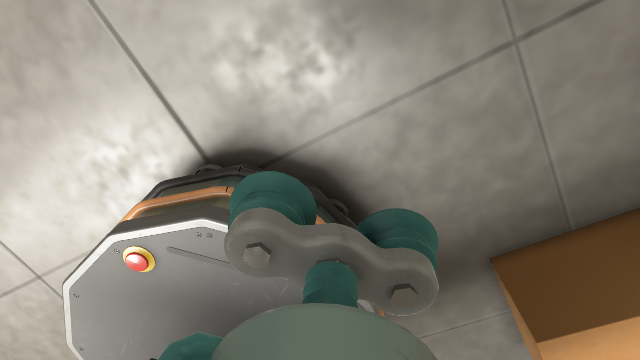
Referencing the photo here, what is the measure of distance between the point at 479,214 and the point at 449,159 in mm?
147

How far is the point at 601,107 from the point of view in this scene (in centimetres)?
61.7

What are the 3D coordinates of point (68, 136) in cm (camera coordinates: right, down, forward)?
(-51.5, -8.9, 71.6)

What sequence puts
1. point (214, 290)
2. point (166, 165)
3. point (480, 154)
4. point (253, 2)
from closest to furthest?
point (214, 290) → point (253, 2) → point (480, 154) → point (166, 165)

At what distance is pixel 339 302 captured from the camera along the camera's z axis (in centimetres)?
9.2

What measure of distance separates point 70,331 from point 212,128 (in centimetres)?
43.0

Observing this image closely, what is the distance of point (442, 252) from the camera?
0.780 m

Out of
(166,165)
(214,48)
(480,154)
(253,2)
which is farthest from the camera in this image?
(166,165)

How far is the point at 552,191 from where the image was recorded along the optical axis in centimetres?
69.5

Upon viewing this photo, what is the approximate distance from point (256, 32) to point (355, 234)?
573 millimetres

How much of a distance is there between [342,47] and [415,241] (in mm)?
546

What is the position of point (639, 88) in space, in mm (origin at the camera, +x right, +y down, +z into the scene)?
(547, -157, 598)

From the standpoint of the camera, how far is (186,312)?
558 millimetres

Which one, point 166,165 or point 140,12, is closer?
point 140,12

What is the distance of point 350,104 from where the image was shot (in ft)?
2.118

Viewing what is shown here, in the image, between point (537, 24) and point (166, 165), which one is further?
point (166, 165)

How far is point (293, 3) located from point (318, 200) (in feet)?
1.097

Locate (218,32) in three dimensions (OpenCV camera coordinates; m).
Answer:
(-0.176, -0.256, 0.605)

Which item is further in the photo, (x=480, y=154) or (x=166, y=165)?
(x=166, y=165)

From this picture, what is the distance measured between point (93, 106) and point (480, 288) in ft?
3.020

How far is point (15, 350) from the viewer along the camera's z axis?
1.051 metres

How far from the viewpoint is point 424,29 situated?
581 mm

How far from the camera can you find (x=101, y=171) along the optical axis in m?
0.748
